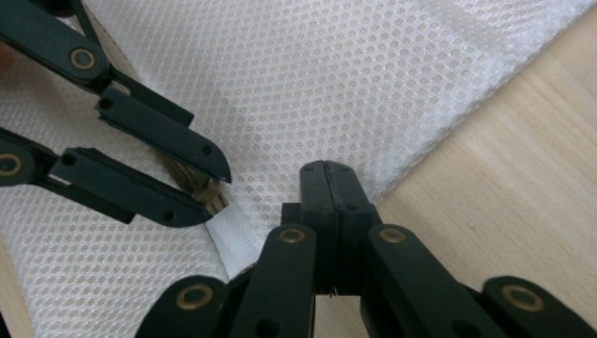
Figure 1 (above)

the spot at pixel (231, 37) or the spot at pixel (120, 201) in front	spot at pixel (120, 201)
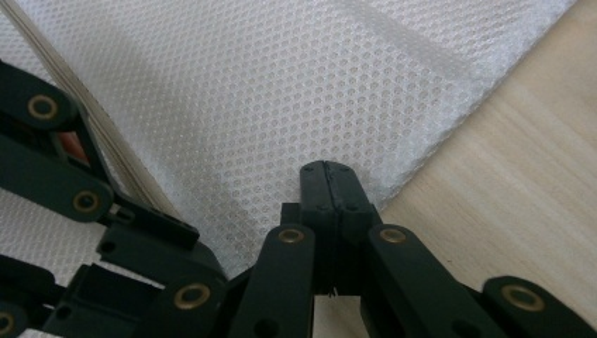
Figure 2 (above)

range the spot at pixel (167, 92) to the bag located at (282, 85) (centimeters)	5.3
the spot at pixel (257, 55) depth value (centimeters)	13.1
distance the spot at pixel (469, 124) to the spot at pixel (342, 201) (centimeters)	6.8
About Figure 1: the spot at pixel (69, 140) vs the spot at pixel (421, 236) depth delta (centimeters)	3.2
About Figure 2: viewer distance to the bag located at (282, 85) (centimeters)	12.5
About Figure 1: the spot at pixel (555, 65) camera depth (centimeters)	10.0
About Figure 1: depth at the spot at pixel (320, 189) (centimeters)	7.7
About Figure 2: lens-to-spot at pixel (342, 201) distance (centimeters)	6.7
